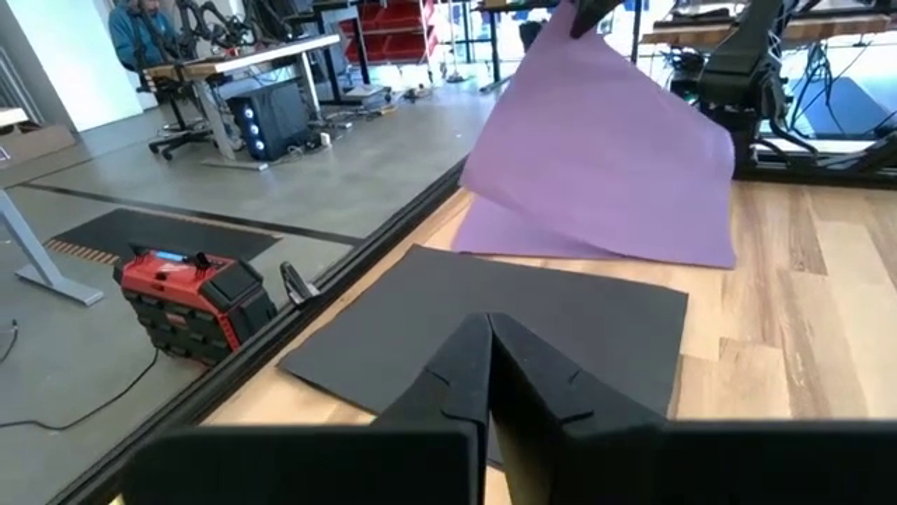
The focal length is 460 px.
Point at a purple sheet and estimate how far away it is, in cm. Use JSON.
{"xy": [603, 160], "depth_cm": 50.0}
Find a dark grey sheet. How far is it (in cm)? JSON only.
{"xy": [611, 320], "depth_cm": 40.3}
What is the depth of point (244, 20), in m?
3.456
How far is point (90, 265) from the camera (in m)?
2.350
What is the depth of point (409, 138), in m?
3.532
